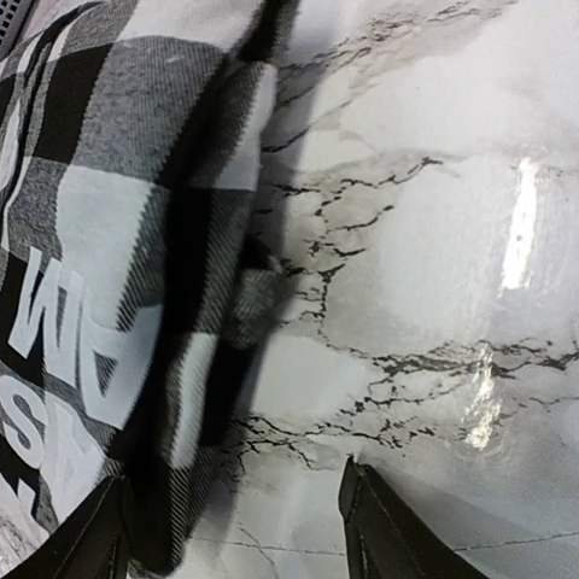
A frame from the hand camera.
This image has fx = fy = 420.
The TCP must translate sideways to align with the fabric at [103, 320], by 3 centimetres left.
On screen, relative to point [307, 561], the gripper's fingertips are higher.
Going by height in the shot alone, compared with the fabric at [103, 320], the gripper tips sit lower.
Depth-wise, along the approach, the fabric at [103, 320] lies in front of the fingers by 2 centimetres.
